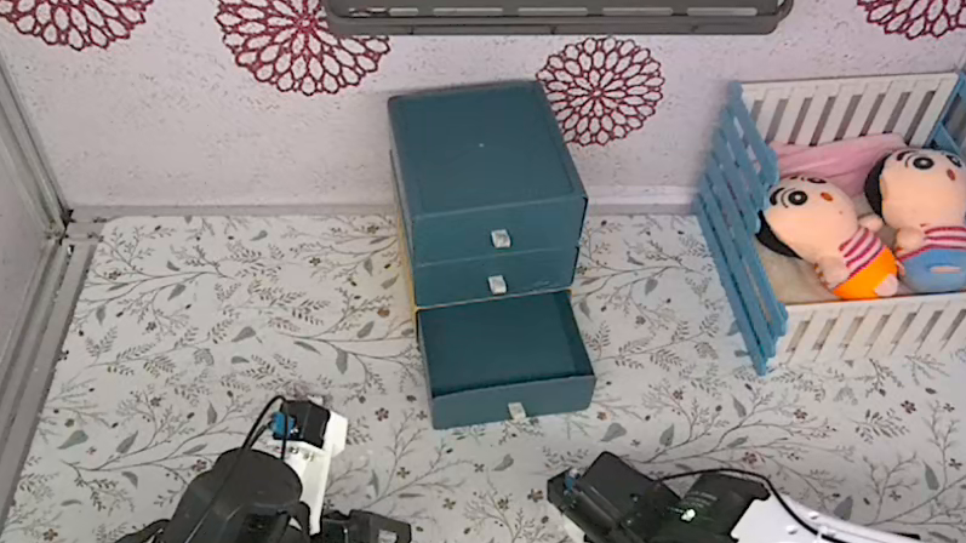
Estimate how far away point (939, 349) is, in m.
1.087
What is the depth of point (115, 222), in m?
1.244
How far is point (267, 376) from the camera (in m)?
1.071
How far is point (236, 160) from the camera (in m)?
1.221
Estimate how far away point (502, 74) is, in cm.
113.2
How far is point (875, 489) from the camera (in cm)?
97.8
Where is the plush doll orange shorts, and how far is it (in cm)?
(852, 252), 104.2 cm
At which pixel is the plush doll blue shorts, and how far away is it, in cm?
(921, 195), 104.2 cm
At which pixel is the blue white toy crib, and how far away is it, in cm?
(853, 213), 105.8 cm
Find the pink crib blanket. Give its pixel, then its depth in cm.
(850, 160), 114.8 cm
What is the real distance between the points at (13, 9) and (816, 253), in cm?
97.2
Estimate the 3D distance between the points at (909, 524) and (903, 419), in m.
0.135
